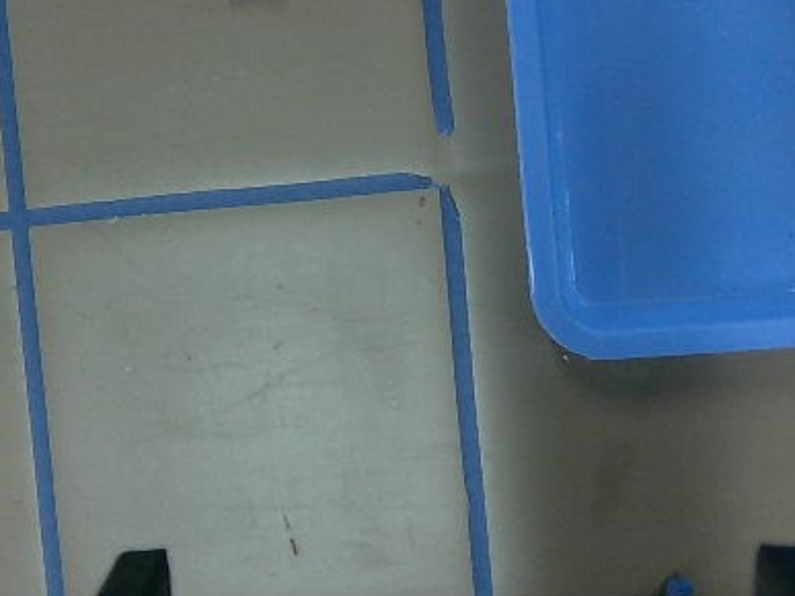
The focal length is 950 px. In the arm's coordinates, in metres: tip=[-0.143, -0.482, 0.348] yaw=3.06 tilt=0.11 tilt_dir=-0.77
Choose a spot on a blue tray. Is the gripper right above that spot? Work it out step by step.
Blue tray: pixel (779, 5)
Going straight down, the gripper lands at: (475, 299)
Offset right in the picture ≈ 0.159 m
Offset up in the picture ≈ 0.152 m
Picture right, in the arm's axes = (cos(yaw), sin(yaw)) = (cos(3.06), sin(3.06)) = (-0.997, 0.082)
Picture up, in the arm's axes = (-sin(yaw), cos(yaw)) = (-0.082, -0.997)
Move = offset right · picture right + offset up · picture up = 0.159 · (-0.997, 0.082) + 0.152 · (-0.082, -0.997) = (-0.171, -0.139) m
Goal = tip + move = (-0.143, -0.482) + (-0.171, -0.139) = (-0.314, -0.621) m
Length of the move = √((-0.171)² + (-0.139)²) = 0.220 m
Lined up (within 0.02 m)? 0.220 ≥ 0.02, so no
